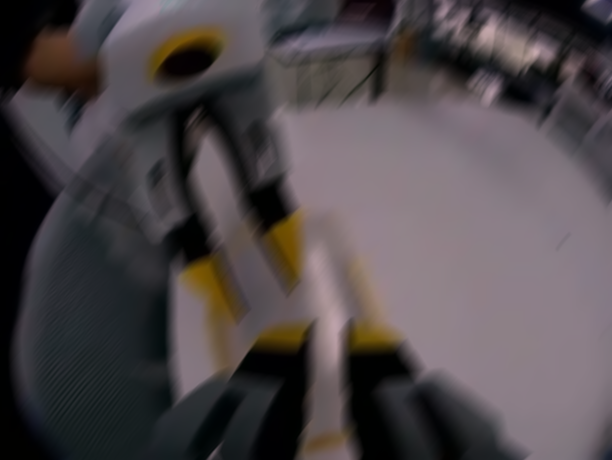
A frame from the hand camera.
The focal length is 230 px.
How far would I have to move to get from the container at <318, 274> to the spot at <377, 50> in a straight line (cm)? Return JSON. {"result_cm": 52.7}
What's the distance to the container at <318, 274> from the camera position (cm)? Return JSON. {"result_cm": 23.8}
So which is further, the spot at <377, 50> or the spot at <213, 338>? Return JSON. {"result": "spot at <377, 50>"}
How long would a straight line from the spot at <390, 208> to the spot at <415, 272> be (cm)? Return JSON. {"result_cm": 9.2}
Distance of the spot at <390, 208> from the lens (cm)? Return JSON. {"result_cm": 27.9}
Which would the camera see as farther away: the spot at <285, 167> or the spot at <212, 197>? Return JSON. {"result": "spot at <212, 197>"}
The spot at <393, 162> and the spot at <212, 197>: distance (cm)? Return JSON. {"result_cm": 29.0}
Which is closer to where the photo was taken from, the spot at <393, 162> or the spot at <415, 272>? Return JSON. {"result": "spot at <415, 272>"}
